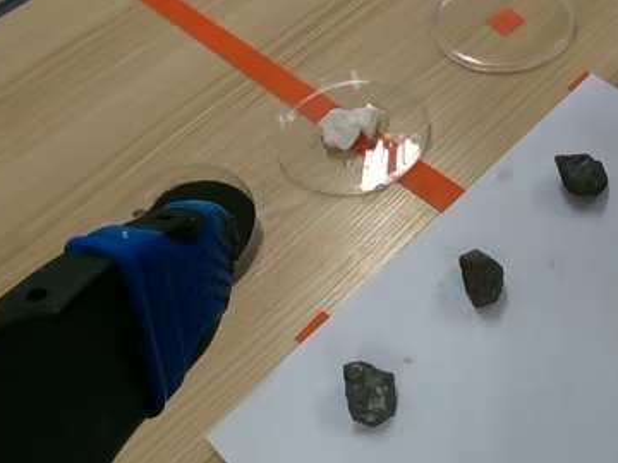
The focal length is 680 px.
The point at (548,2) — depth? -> About 43.3 centimetres.
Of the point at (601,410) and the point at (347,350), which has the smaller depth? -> The point at (601,410).
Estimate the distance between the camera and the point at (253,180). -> About 39.8 centimetres.
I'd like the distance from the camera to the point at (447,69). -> About 41.7 centimetres.
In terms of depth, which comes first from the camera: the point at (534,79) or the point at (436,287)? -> The point at (436,287).
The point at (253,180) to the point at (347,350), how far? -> About 12.5 centimetres.
